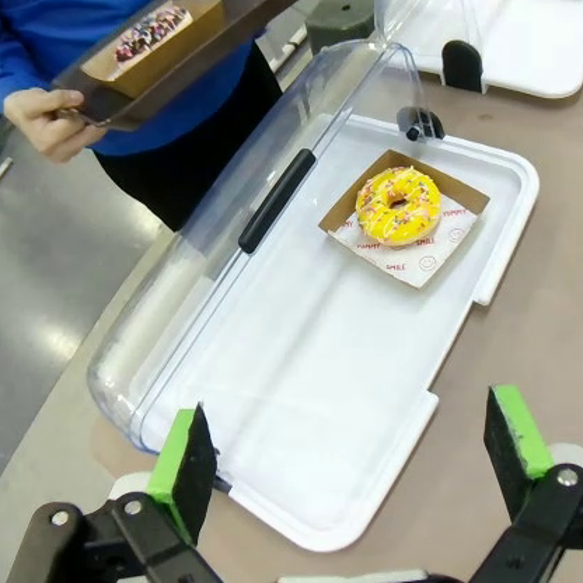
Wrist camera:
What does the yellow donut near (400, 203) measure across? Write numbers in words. Nine centimetres.
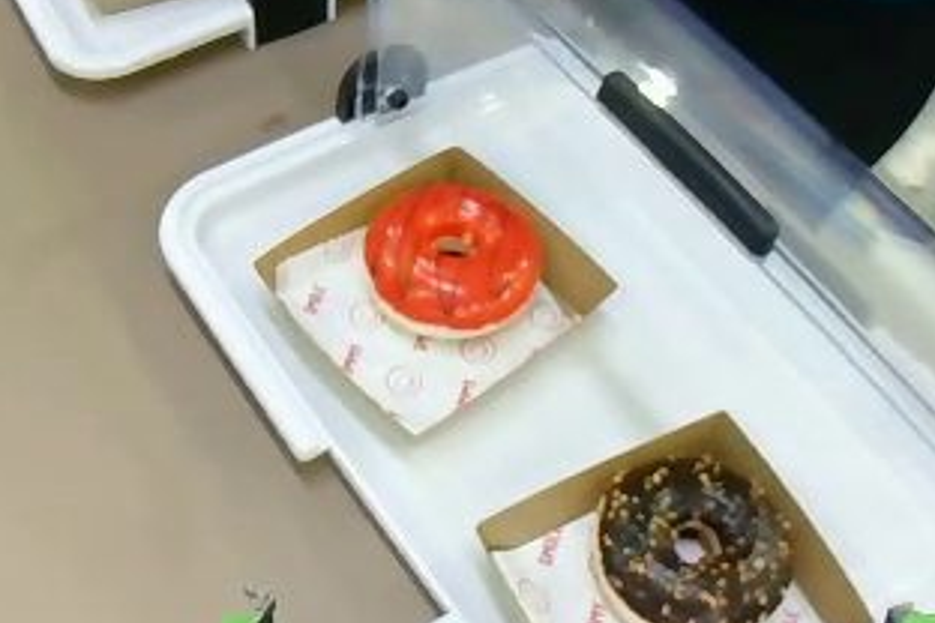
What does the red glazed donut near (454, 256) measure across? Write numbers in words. Nine centimetres.
